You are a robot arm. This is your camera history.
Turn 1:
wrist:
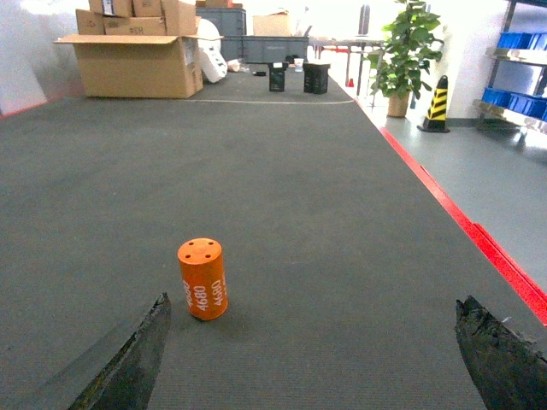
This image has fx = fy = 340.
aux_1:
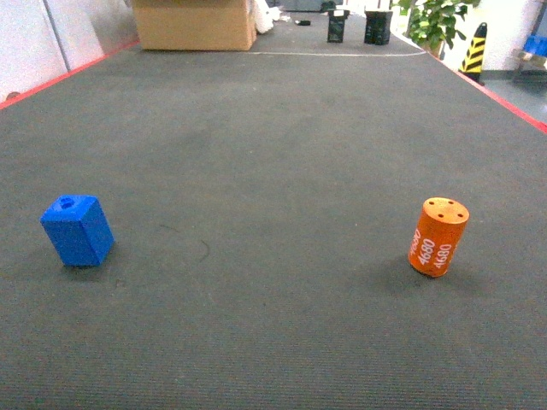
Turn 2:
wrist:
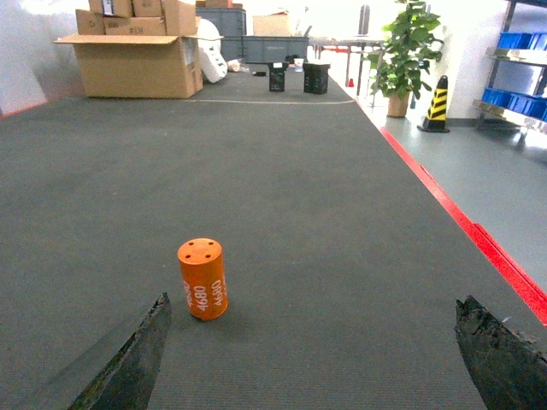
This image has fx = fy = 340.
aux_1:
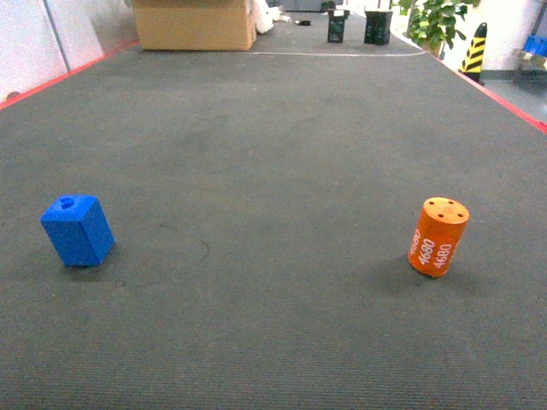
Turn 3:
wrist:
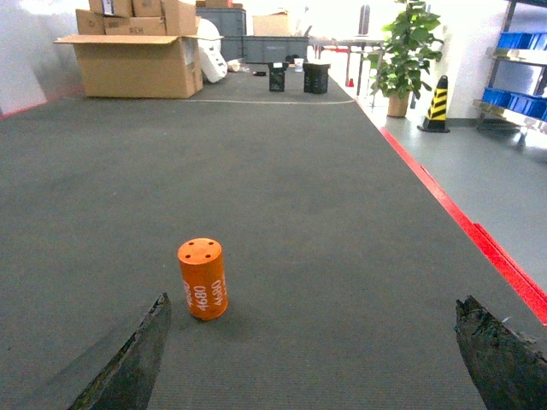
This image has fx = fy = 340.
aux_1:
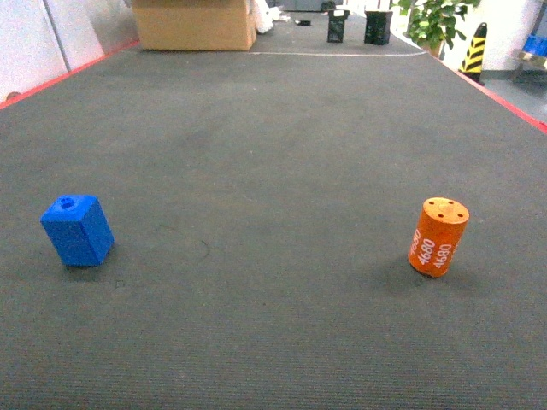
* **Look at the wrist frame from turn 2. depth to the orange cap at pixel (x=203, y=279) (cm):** 34
